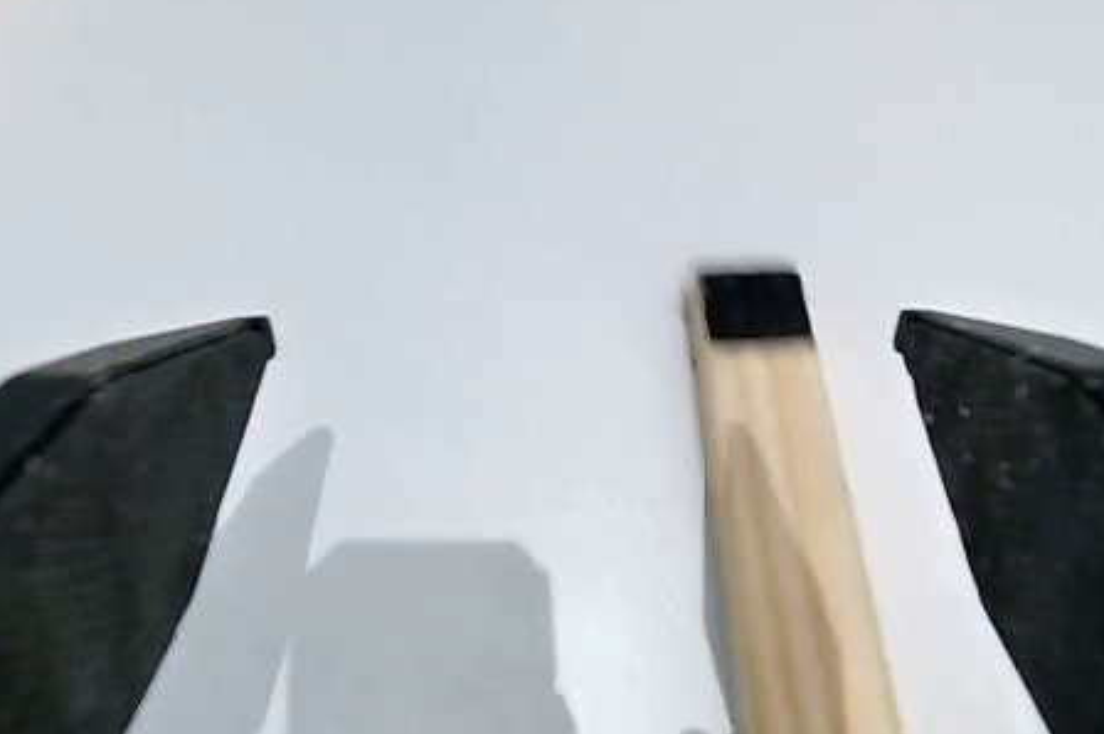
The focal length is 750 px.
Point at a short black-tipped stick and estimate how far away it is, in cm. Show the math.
Location: (779, 513)
Edges: (713, 572), (857, 542)
Span in pixels = sqrt((857 - 713)^2 + (572 - 542)^2) = 147 px
Actual span ≈ 2.7 cm
Depth = focal length * actual span / span in pixels = 750 * 2.7 / 147 = 13.8 cm
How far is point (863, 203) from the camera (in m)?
0.18
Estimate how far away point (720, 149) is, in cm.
18.7
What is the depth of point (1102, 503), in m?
0.06
